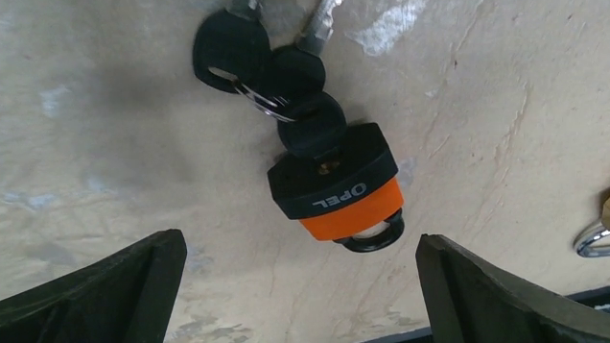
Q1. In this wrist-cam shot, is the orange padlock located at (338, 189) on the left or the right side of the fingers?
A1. right

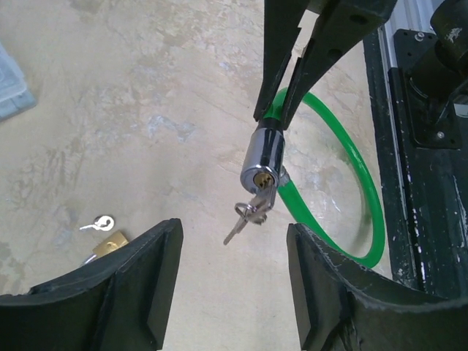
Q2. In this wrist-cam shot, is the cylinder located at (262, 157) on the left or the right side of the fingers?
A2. right

